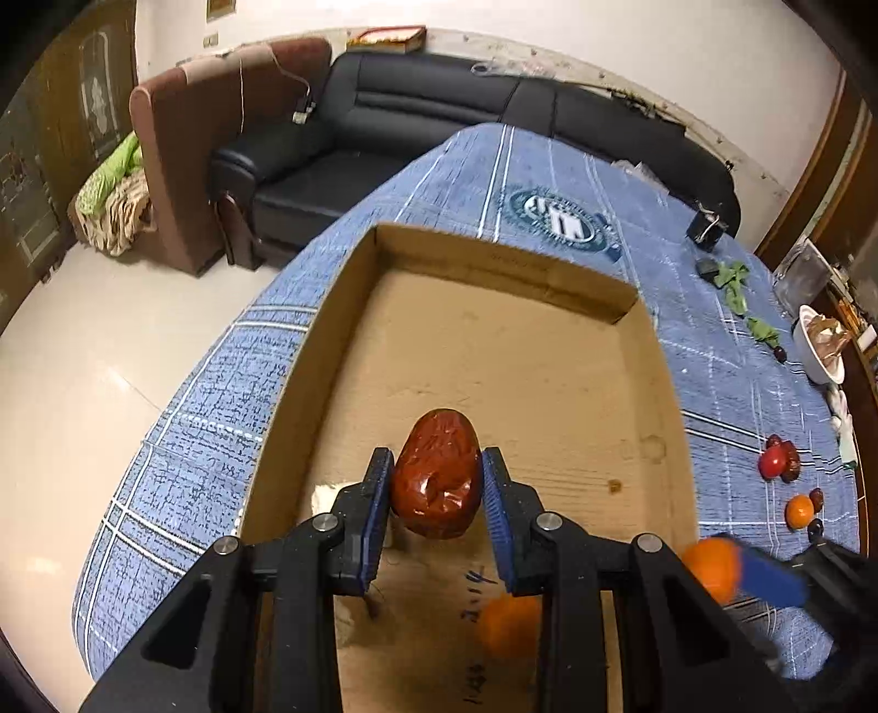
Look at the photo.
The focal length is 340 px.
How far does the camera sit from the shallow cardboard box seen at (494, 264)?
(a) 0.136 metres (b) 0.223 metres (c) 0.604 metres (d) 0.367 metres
b

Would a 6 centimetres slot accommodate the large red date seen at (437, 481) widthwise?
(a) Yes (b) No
a

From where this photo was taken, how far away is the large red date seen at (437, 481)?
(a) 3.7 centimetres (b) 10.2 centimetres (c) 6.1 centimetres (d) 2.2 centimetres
b

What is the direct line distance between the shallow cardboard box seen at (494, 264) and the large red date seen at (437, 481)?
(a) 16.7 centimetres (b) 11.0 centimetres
a

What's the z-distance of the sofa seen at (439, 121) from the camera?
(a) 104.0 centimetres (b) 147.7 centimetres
a

